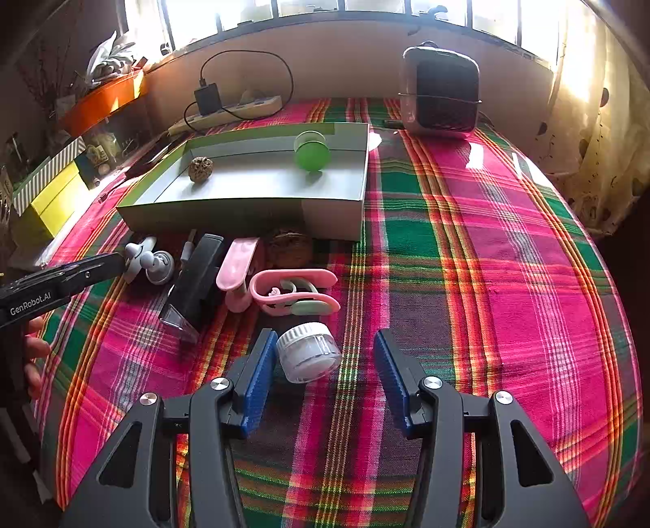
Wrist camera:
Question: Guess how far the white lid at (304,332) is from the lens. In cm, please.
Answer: About 10.6 cm.

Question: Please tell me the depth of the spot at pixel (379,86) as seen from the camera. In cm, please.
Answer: About 42.4 cm.

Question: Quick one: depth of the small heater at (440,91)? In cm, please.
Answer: About 22.7 cm.

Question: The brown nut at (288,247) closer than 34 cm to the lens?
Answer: Yes.

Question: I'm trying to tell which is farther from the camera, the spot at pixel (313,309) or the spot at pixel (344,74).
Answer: The spot at pixel (344,74).

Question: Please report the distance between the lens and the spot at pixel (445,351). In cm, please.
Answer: About 11.7 cm.

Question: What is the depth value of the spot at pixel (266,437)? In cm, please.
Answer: About 9.9 cm.

